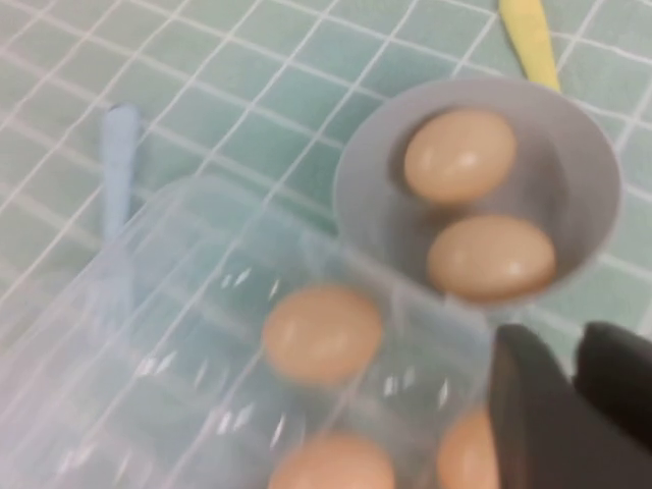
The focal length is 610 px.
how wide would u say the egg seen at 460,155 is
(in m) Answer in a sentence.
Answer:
The physical width of the egg seen at 460,155 comes out to 0.047 m.
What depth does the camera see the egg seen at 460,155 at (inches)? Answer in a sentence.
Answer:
The camera sees the egg seen at 460,155 at a depth of 10.2 in.
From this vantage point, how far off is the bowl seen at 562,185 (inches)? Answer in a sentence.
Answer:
The bowl seen at 562,185 sits 10.5 in from the camera.
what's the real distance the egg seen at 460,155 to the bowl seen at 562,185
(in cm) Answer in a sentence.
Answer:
The direct distance between the egg seen at 460,155 and the bowl seen at 562,185 works out to 4.7 cm.
